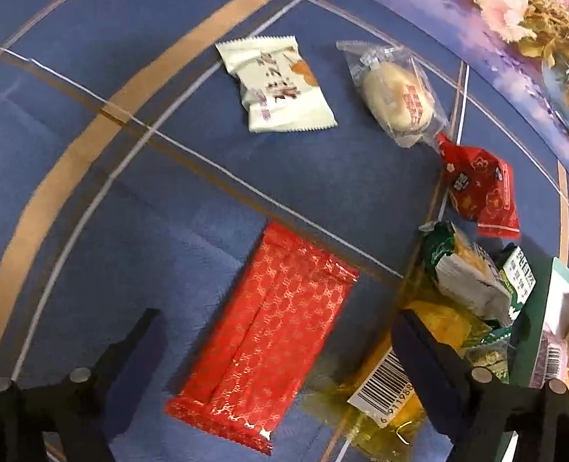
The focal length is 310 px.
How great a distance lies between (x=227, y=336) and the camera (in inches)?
5.85

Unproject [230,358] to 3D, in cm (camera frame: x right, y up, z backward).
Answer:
(-2.7, -6.6, -14.5)

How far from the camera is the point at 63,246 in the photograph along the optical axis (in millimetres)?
146

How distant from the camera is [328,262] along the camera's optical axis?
0.175 meters

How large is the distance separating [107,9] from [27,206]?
8.13 inches

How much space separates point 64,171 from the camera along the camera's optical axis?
15.6cm

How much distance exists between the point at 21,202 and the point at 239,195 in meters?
0.149

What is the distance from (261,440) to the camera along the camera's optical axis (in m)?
0.133

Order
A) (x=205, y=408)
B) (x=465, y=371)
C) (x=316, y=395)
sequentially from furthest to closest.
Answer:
(x=316, y=395), (x=205, y=408), (x=465, y=371)

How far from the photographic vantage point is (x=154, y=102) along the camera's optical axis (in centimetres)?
18.2

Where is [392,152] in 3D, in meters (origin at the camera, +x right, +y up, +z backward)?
(0.081, 0.058, -0.213)

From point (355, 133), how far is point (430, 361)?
171 millimetres

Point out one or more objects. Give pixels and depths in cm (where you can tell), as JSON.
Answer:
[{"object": "blue checked tablecloth", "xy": [91, 38], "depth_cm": 18.5}, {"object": "white packet", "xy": [279, 85], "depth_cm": 18.4}, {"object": "red wrapper", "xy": [267, 335], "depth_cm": 15.3}, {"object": "clear-wrapped bun", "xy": [398, 95]}, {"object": "yellow packet", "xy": [383, 390], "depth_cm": 13.1}]

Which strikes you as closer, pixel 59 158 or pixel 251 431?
pixel 251 431

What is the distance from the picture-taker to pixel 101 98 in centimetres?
17.4

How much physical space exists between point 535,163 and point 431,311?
0.282 metres

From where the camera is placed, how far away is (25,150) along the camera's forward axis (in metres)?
0.151
